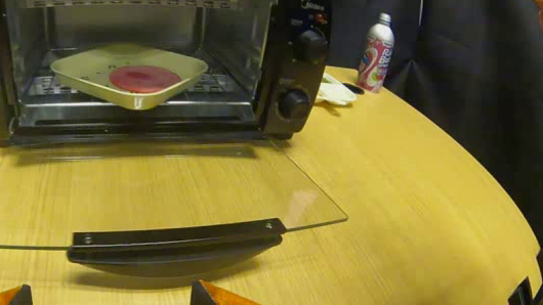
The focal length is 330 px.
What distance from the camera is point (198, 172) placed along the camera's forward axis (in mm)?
321

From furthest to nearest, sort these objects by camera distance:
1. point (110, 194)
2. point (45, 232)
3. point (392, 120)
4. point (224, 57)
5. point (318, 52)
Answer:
1. point (392, 120)
2. point (224, 57)
3. point (318, 52)
4. point (110, 194)
5. point (45, 232)

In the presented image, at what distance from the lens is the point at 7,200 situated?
0.681 ft

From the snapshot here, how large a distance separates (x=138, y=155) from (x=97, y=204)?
0.290ft

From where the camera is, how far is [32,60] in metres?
0.284

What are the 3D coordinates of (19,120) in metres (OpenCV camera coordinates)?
(-0.238, -0.038, 0.245)

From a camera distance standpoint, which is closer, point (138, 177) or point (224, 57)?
point (138, 177)

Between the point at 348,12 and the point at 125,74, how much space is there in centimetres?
82.5

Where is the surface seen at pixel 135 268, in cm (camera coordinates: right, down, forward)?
(-7.7, 8.2, 17.5)

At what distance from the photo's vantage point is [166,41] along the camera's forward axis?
491 millimetres

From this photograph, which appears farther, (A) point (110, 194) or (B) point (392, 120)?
(B) point (392, 120)

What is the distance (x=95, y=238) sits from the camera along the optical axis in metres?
0.164

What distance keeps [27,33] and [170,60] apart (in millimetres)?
182

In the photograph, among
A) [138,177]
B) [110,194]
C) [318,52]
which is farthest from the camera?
[318,52]

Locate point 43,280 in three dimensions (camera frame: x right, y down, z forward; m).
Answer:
(-0.144, 0.104, 0.166)

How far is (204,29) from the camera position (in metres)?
0.490

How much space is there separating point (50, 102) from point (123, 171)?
0.110 m

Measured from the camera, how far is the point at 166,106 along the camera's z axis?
32.1 cm

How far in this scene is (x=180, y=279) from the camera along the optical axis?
213mm

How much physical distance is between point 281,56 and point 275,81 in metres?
0.031

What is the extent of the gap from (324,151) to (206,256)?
263 mm

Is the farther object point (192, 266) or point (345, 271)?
point (345, 271)

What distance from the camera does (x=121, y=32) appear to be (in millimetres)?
450
